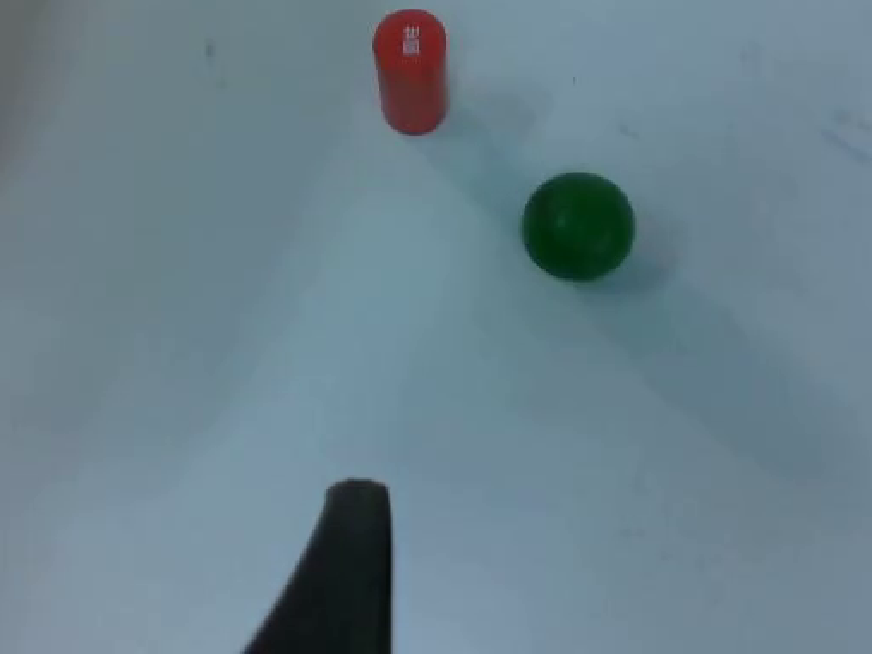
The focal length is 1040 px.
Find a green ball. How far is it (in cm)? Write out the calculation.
Pixel: (577, 220)
Edge pixels: (522, 226), (634, 226)
Size in pixels = 634 - 522 = 112 px
Actual size ≈ 4.3 cm
Depth = focal length * actual size / size in pixels = 1040 * 4.3 / 112 = 39.9 cm
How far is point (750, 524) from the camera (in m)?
0.409
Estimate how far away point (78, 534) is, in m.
0.428
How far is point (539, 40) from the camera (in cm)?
47.7
